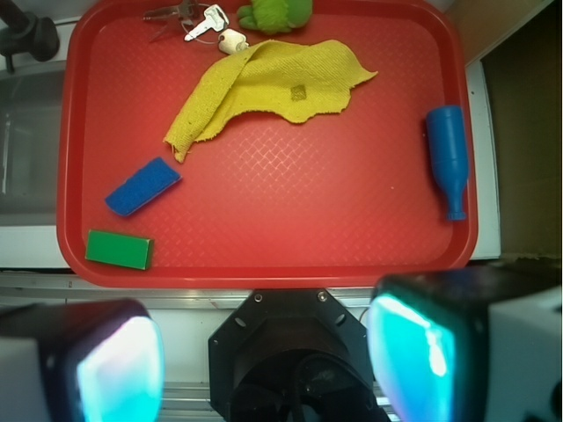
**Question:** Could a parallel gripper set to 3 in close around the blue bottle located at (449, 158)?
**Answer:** yes

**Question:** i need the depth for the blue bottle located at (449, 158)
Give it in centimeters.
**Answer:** It's 29.3 cm away.

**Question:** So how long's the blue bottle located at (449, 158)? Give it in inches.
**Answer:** Around 4.8 in long.

